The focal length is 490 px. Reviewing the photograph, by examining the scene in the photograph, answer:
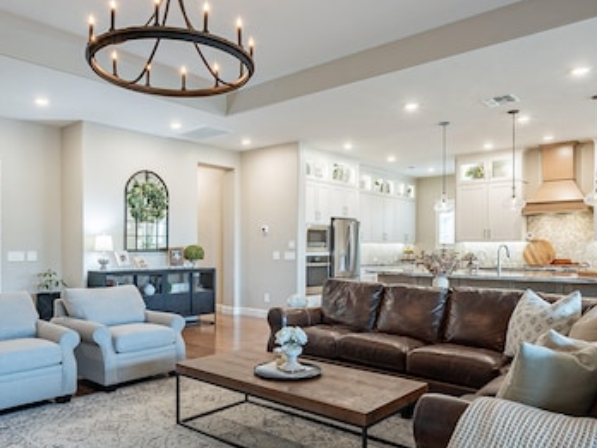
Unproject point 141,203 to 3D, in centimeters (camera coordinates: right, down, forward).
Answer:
(-232, -29, 712)

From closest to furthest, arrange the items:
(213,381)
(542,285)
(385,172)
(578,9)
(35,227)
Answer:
(213,381) < (578,9) < (542,285) < (35,227) < (385,172)

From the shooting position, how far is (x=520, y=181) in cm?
836

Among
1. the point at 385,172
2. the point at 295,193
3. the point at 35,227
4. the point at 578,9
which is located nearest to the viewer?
the point at 578,9

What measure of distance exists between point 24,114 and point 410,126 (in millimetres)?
5085

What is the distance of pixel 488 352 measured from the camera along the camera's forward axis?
3.53 metres

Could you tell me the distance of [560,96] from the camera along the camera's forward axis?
565 centimetres

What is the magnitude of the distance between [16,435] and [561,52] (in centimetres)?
507

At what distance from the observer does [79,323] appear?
4002mm

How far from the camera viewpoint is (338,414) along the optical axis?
2334 mm

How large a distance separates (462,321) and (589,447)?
2.33 meters

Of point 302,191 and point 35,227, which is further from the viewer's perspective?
point 302,191

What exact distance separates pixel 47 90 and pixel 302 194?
400 centimetres

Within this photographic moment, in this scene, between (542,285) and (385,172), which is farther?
(385,172)

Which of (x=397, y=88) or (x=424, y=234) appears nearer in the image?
(x=397, y=88)

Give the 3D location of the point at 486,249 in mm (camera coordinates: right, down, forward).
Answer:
(3379, 496, 9216)

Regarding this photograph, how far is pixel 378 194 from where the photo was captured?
35.0ft

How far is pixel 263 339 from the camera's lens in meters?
6.30

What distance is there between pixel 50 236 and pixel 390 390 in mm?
5767

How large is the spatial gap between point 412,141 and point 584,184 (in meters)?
2.63

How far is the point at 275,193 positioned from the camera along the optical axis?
26.9 ft

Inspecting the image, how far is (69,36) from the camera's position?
4647mm

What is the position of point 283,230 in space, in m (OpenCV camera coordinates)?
(-0.26, 0.13, 8.03)
